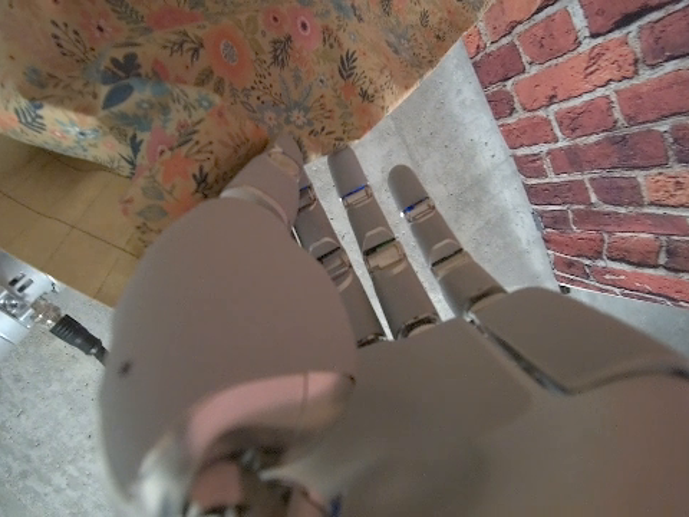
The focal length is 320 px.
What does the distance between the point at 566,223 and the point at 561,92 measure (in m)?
0.284

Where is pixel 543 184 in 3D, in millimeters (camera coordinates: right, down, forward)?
(433, -148, 739)

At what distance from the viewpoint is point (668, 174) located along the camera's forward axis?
53.8 cm

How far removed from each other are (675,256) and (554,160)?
0.818 feet

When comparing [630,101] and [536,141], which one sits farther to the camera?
[536,141]

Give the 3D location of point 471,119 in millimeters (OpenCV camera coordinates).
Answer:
(302, -305, 800)

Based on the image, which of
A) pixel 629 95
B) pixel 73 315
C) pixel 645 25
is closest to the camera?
pixel 645 25

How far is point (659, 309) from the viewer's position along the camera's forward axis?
111.9cm

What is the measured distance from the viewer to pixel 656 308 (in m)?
1.113

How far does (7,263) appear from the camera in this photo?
0.164m

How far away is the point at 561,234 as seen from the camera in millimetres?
789

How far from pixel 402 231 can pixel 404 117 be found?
240 millimetres

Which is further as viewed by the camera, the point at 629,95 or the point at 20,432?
the point at 20,432

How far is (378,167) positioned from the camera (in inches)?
29.27

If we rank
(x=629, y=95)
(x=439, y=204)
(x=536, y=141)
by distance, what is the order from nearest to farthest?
(x=629, y=95) → (x=536, y=141) → (x=439, y=204)

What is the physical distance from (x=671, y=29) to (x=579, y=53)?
0.106 metres

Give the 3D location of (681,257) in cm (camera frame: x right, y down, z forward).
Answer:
(58.0, 0.0, 59.7)

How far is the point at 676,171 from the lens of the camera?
1.723 feet

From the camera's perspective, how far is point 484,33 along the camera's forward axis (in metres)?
0.628

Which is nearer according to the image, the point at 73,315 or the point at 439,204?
the point at 73,315

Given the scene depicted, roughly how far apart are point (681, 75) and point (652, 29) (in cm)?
6.7

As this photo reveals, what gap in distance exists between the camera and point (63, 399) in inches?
24.20

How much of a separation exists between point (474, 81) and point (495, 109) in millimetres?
119
